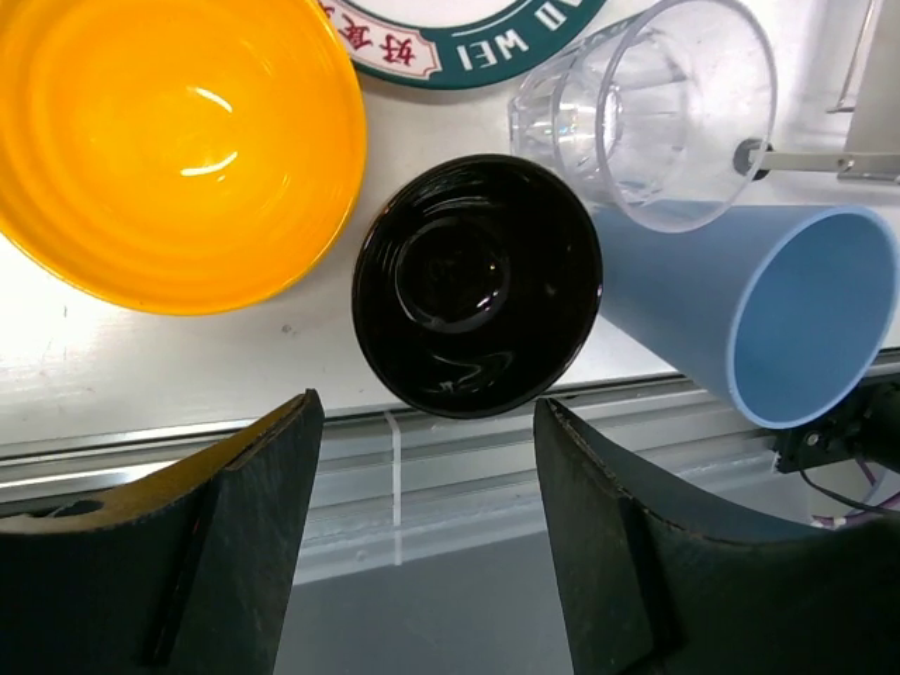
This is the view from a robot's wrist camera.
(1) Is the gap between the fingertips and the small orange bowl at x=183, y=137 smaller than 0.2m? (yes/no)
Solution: Yes
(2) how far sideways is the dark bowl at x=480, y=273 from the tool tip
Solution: Right 0.020m
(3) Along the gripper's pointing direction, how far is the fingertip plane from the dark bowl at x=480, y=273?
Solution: 0.118m
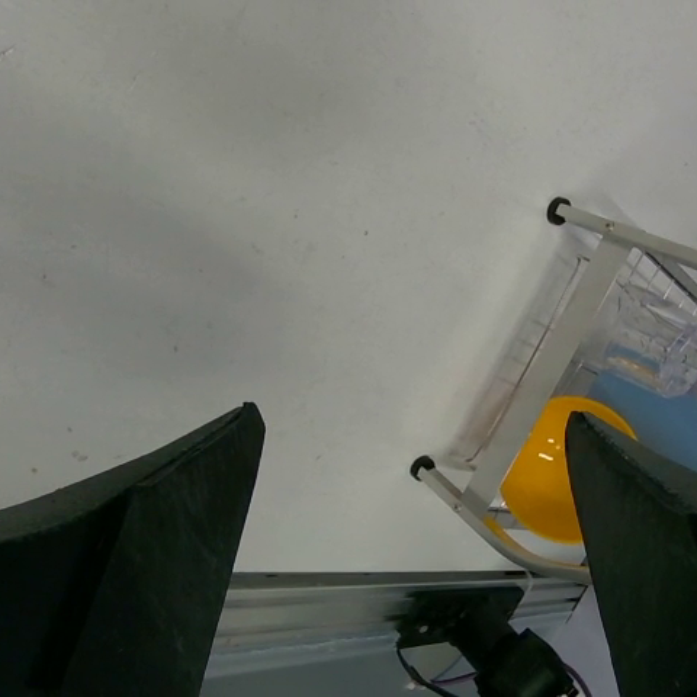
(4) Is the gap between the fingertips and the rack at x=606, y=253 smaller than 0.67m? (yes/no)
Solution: Yes
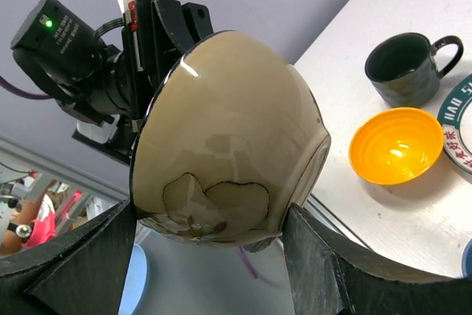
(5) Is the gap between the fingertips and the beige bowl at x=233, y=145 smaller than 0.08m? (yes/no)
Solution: Yes
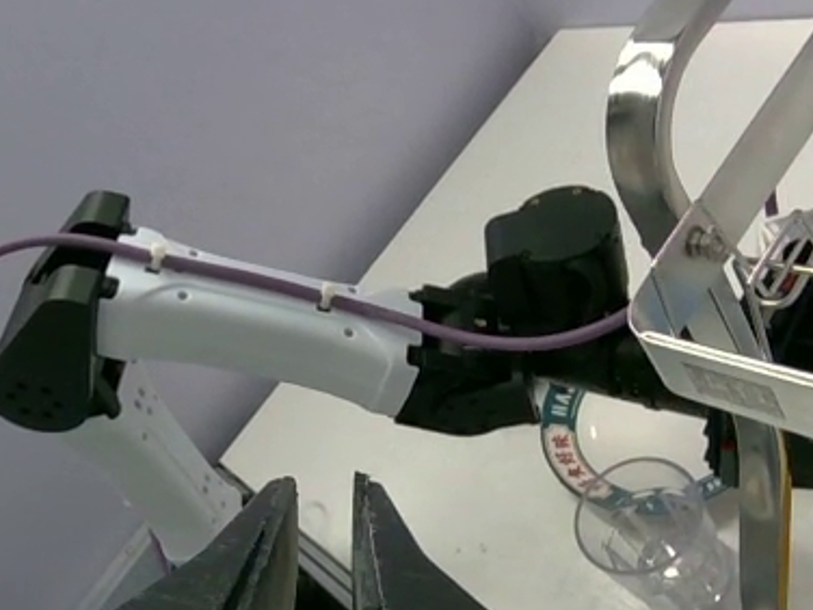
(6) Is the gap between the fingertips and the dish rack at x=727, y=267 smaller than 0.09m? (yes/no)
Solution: No
